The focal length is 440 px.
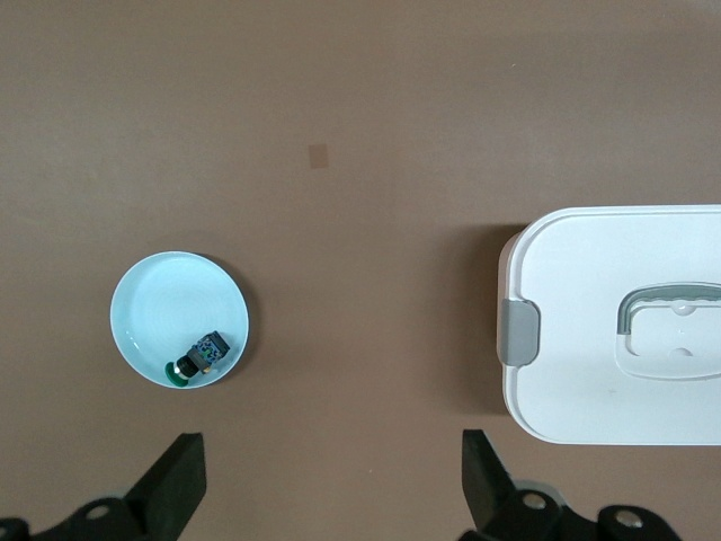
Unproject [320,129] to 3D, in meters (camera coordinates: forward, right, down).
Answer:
(0.550, -0.055, -0.185)

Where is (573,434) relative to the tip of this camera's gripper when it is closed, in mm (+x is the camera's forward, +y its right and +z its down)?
(267, 219, 96)

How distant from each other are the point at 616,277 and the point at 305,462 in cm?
45.9

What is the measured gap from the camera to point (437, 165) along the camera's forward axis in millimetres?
551

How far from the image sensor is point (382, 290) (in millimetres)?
575

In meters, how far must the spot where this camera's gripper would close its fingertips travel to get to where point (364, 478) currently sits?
0.499

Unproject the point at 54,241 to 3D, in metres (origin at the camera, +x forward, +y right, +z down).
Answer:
(0.582, -0.417, -0.045)

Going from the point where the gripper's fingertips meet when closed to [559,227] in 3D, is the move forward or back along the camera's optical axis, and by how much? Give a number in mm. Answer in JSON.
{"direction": "forward", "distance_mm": 244}

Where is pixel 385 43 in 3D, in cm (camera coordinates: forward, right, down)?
(53.4, 2.7, -28.5)

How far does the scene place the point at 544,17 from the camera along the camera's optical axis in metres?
0.524

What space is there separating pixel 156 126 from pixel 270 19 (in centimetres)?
19.8

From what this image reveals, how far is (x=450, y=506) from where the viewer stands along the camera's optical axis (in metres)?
0.611

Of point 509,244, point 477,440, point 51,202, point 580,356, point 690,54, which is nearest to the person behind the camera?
point 477,440

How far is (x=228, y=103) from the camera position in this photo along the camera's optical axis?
1.804 ft

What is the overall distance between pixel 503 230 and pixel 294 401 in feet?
1.182

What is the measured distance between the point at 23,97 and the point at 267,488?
61.5 cm

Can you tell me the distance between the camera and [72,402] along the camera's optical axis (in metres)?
0.612

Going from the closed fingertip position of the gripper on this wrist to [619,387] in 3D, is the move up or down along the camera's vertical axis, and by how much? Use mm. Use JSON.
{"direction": "down", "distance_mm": 47}

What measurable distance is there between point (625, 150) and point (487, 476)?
0.555 metres

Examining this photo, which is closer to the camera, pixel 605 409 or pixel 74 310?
pixel 605 409

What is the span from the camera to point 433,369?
1.923 feet

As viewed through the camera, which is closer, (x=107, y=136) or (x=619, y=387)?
(x=619, y=387)

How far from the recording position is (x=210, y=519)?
2.059 feet

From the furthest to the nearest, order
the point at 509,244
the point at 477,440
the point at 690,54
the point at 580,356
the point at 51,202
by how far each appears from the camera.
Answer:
the point at 51,202
the point at 690,54
the point at 509,244
the point at 580,356
the point at 477,440

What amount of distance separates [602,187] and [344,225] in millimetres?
330

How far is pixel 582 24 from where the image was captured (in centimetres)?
52.3

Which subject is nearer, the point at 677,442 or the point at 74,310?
the point at 677,442
